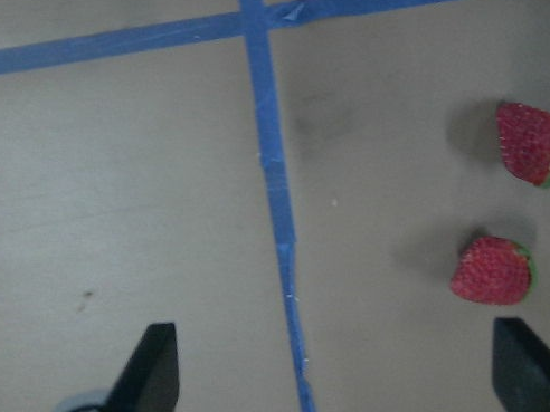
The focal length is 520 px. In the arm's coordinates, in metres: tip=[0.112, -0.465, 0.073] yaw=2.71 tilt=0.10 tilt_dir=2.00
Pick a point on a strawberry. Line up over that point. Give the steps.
Strawberry: at (542, 146)
Going straight down, the gripper lands at: (306, 240)
Error right in the image: about 0.093 m
Error up in the image: about 0.046 m
Image right, in the arm's axes = (cos(yaw), sin(yaw)) = (cos(2.71), sin(2.71)) = (-0.908, 0.418)
Image up, in the arm's axes = (-sin(yaw), cos(yaw)) = (-0.418, -0.908)
Move = error right * image right + error up * image up = 0.093 * (-0.908, 0.418) + 0.046 * (-0.418, -0.908) = (-0.104, -0.003) m
Goal = tip + move = (0.112, -0.465) + (-0.104, -0.003) = (0.008, -0.468) m
Distance to move = sqrt((-0.104)^2 + (-0.003)^2) = 0.104 m
Lined up before the move (within 0.02 m)? 0.104 >= 0.02, so no
